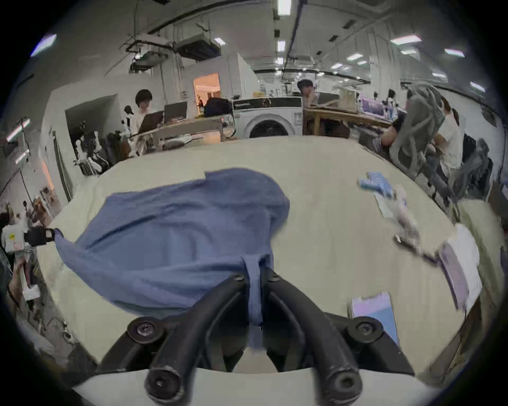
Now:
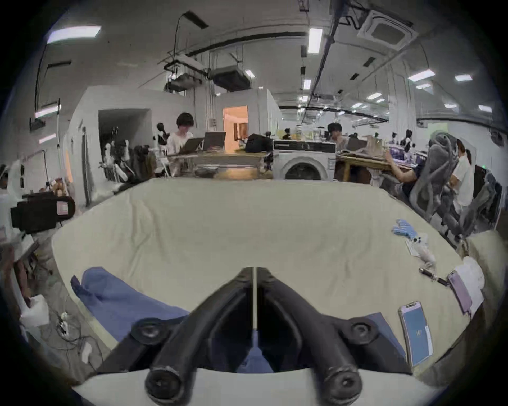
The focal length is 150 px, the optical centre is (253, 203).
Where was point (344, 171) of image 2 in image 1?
[314, 126]
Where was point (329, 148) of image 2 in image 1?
[294, 102]
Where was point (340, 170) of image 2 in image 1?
[312, 126]
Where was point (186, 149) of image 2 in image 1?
[145, 125]
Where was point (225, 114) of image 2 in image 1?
[195, 85]
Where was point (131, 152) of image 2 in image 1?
[103, 141]
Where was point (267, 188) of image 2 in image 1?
[218, 150]
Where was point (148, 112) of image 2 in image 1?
[116, 98]
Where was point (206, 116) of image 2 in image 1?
[176, 90]
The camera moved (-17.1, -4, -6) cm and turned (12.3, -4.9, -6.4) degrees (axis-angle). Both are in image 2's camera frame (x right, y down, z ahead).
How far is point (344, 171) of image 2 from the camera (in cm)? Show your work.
Match in image 1: (314, 126)
Lens distortion: too large to triangulate
Estimated depth ≈ 124.3 cm
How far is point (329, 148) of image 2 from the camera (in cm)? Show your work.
Match in image 1: (294, 102)
Lens distortion: too large to triangulate
Estimated depth ≈ 117.2 cm
